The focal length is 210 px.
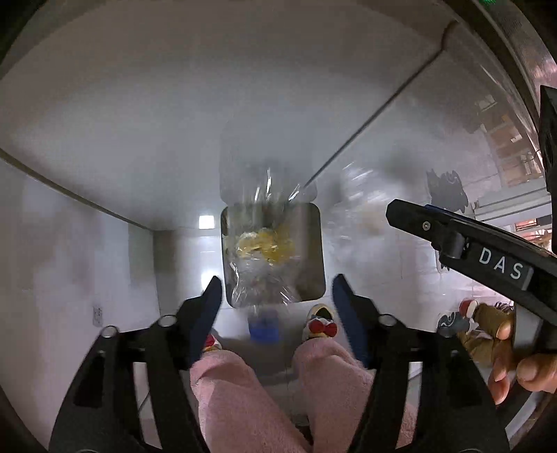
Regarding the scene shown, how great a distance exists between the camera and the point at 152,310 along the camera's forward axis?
538 millimetres

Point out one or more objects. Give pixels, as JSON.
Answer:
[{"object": "clear plastic bottle", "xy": [265, 240]}, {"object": "square grey bin", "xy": [313, 251]}]

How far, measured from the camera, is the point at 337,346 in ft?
1.83

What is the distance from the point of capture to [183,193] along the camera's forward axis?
304mm

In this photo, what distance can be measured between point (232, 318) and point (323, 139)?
2.223 feet

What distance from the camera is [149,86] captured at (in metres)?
0.09

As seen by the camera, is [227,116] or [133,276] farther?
[133,276]

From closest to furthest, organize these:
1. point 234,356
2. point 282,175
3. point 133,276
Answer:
point 282,175, point 133,276, point 234,356

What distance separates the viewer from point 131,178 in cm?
21.5

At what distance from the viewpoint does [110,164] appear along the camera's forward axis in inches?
6.75

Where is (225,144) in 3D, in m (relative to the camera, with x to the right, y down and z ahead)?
(-0.049, -0.073, 0.181)

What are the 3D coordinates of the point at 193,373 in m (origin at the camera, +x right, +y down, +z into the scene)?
(-0.254, 0.443, 0.491)

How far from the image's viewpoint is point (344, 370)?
0.41 meters

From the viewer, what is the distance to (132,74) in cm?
7.7

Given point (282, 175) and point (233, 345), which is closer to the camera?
point (282, 175)

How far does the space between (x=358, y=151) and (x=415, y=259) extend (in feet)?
3.13

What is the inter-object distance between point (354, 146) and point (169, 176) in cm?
21.5

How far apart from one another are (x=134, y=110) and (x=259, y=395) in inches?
20.71
